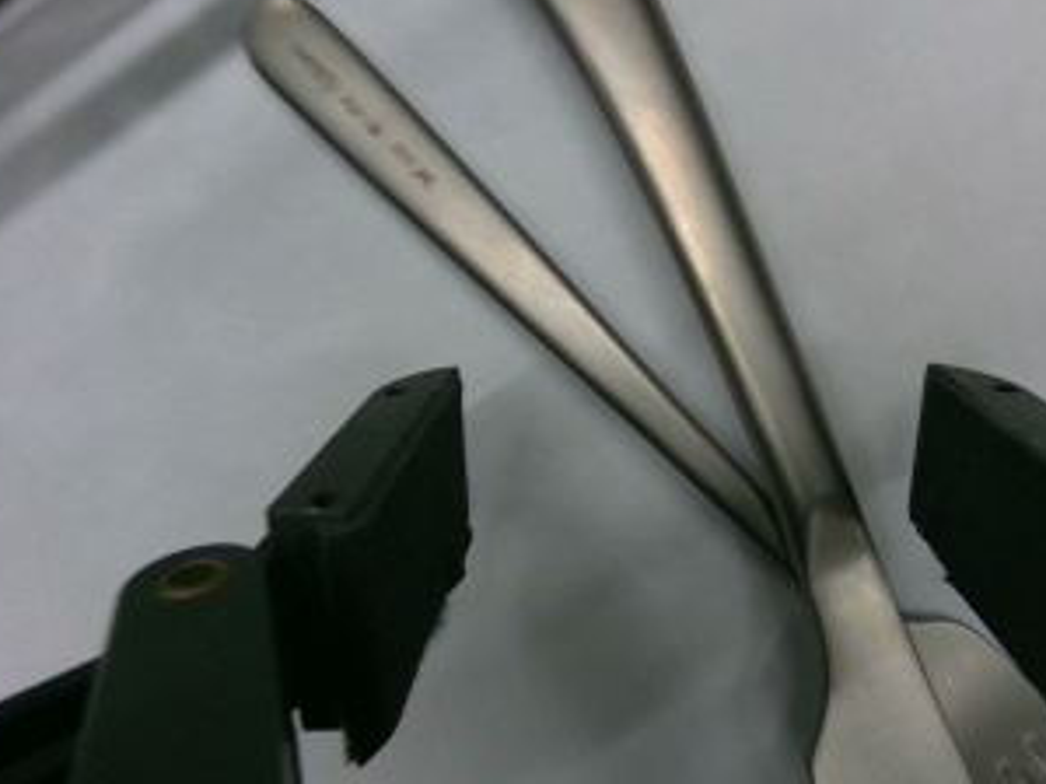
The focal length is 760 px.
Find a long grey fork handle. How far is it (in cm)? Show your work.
Location: (327, 78)
Edge pixels: (258, 12), (775, 529)
Span in pixels = √((775 - 258)² + (529 - 12)²) = 731 px
True span ≈ 10.9 cm
Depth = focal length × true span / span in pixels = 760 × 10.9 / 731 = 11.3 cm
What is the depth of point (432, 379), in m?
0.088
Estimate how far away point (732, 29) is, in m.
0.113
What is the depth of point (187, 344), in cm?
11.5
